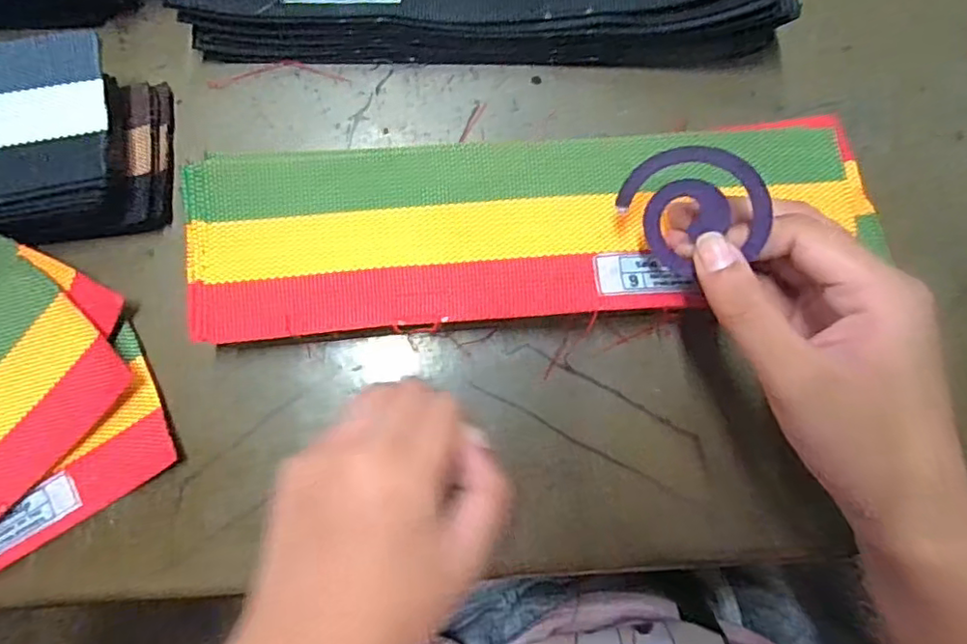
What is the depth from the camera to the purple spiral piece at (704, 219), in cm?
23.1
